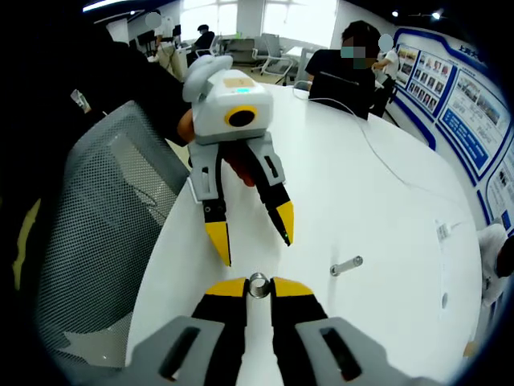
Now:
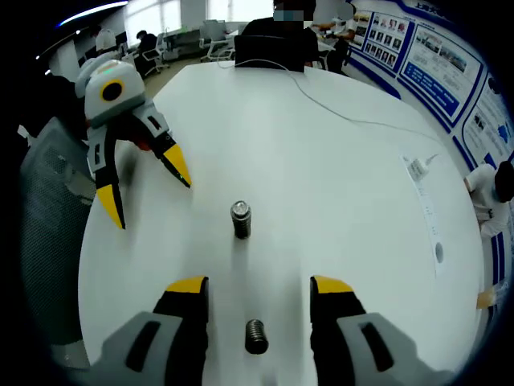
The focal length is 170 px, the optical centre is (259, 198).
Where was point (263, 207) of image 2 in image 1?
[345, 253]
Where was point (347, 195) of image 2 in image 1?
[395, 249]
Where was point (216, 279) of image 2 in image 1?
hidden
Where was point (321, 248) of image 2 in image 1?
[375, 287]
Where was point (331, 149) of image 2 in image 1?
[389, 210]
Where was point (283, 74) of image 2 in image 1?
[350, 118]
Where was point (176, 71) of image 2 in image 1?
hidden
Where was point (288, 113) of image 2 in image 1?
[361, 169]
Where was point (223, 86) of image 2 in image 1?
[304, 122]
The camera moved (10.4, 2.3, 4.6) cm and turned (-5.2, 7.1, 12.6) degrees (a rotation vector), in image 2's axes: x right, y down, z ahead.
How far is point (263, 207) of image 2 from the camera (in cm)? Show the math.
Match in image 1: (345, 253)
Lens distortion: too large to triangulate
Depth by eye ~ 18.7 cm
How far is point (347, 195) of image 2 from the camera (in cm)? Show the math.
Match in image 1: (395, 249)
Lens distortion: too large to triangulate
Depth by eye ~ 20.4 cm
